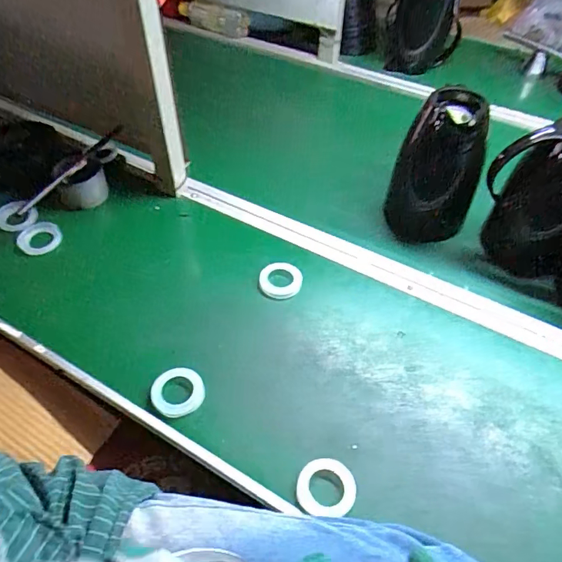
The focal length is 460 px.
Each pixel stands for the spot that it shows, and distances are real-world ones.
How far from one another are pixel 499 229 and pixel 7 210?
75.7 centimetres

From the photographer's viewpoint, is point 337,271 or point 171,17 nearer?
point 337,271

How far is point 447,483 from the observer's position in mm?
483

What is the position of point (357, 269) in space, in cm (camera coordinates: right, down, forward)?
(11.5, -1.7, 69.7)

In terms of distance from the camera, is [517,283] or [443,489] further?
[517,283]

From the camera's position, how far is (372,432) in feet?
1.69

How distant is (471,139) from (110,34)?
51.8 cm

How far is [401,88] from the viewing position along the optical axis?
1114mm

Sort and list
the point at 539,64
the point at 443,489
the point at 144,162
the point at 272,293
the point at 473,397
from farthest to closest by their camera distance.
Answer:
1. the point at 539,64
2. the point at 144,162
3. the point at 272,293
4. the point at 473,397
5. the point at 443,489

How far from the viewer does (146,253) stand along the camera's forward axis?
721 mm

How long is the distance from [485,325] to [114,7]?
652 millimetres

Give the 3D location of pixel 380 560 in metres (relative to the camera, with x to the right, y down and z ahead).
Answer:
(0.070, 0.198, 0.326)

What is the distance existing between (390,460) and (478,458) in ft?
0.32

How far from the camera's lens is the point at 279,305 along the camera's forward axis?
2.095ft

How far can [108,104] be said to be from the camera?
2.457ft

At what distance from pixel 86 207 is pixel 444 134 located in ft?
1.85

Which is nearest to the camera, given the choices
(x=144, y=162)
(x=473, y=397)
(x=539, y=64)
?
(x=473, y=397)

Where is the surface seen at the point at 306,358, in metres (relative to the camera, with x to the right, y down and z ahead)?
(0.032, 0.097, 0.576)

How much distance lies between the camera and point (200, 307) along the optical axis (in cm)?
65.6

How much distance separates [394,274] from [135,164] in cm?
49.9

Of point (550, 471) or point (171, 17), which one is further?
point (171, 17)

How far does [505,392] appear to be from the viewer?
55.5 cm

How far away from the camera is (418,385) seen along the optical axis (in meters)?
0.55
